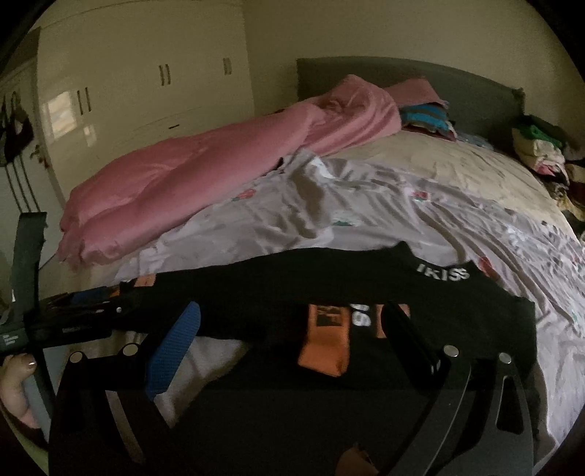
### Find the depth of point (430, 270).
28 centimetres

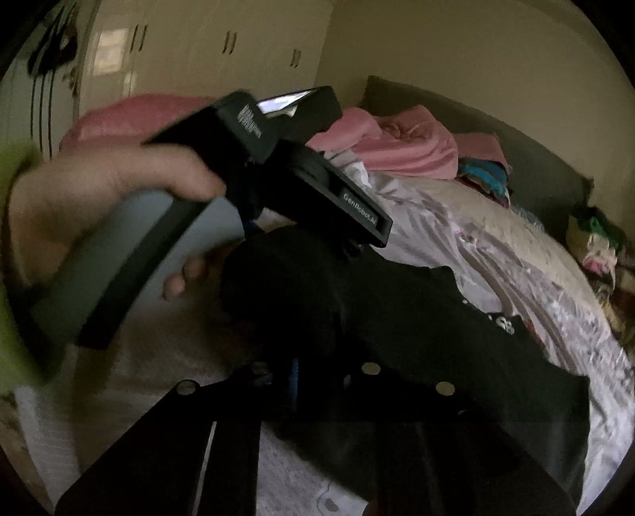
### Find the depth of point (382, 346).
16 centimetres

